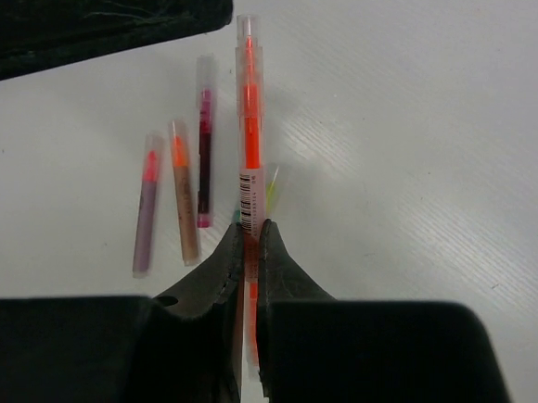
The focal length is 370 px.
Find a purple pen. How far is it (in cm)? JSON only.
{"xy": [205, 65], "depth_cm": 30.3}
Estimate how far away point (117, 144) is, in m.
0.314
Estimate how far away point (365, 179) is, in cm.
27.1
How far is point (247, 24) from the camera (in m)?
0.297
